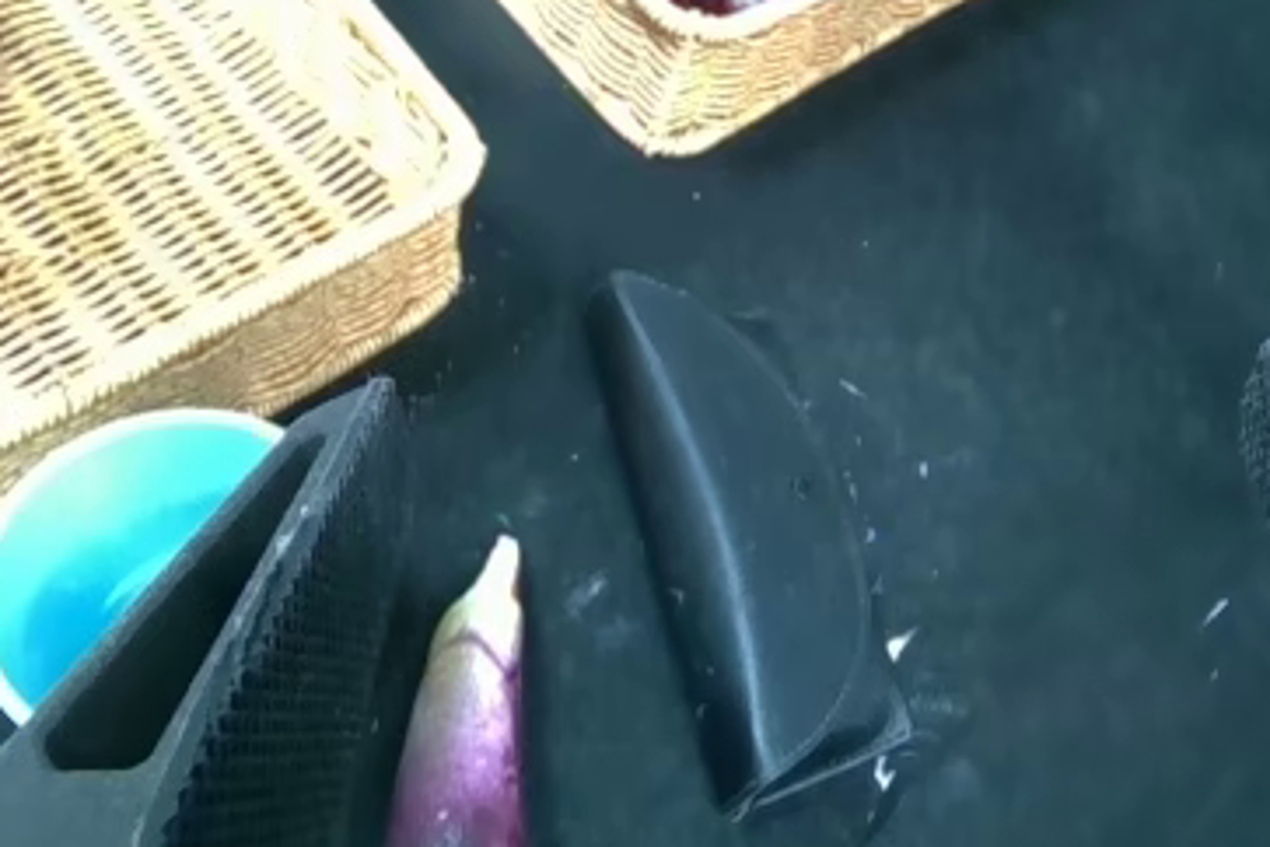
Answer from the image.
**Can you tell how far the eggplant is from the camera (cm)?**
Maybe 28.7 centimeters.

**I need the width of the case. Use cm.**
Around 6.9 centimeters, I'd say.

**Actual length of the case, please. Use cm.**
My estimate is 16.6 centimeters.

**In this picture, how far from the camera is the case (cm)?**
I'd estimate 34.5 centimeters.

